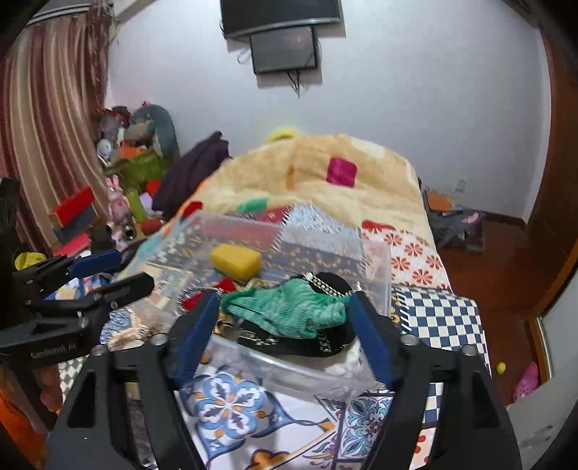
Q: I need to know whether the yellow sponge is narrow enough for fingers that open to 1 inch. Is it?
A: No.
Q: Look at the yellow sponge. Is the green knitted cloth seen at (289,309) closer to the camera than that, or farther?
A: Closer.
